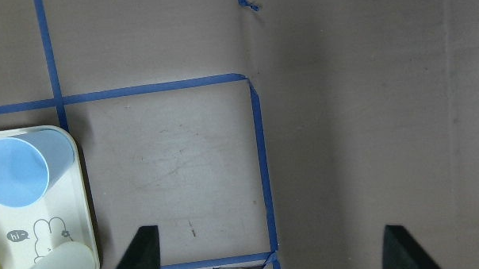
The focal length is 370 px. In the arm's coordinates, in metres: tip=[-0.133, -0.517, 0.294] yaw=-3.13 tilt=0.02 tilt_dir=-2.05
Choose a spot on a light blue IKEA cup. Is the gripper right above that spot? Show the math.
Light blue IKEA cup: pixel (28, 162)
Going straight down, the gripper lands at: (255, 124)
Gap right in the picture ≈ -0.280 m
Gap up in the picture ≈ -0.038 m
Picture right, in the arm's axes = (cos(yaw), sin(yaw)) = (cos(-3.13), sin(-3.13)) = (-1.000, -0.012)
Picture up, in the arm's axes = (-sin(yaw), cos(yaw)) = (0.012, -1.000)
Move = gap right × picture right + gap up × picture up = -0.280 × (-1.000, -0.012) + (-0.038) × (0.012, -1.000) = (0.280, 0.041) m
Target = tip + move = (-0.133, -0.517) + (0.280, 0.041) = (0.147, -0.476) m
Length of the move = √(0.280² + 0.041²) = 0.283 m
Lined up (within 0.02 m)? 0.283 ≥ 0.02, so no
